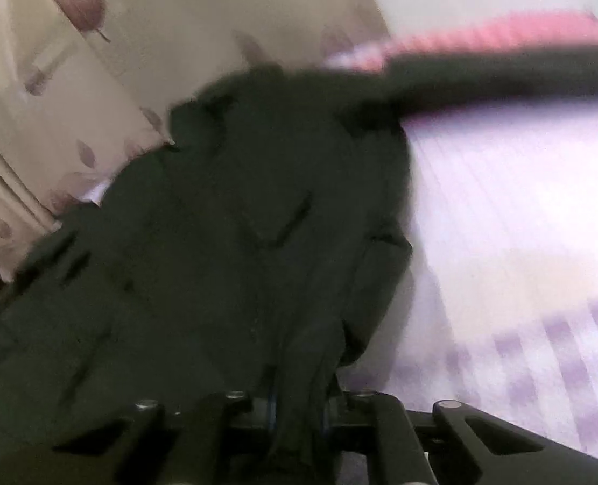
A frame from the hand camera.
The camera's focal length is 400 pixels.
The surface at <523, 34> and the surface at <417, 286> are 0.449 metres apart.
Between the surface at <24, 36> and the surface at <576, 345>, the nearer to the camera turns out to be the surface at <576, 345>.
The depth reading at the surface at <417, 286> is 0.229 metres.
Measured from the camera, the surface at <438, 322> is 0.204 metres away.
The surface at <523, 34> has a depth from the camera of 0.438 metres.
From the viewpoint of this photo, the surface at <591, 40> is 0.366 metres away.
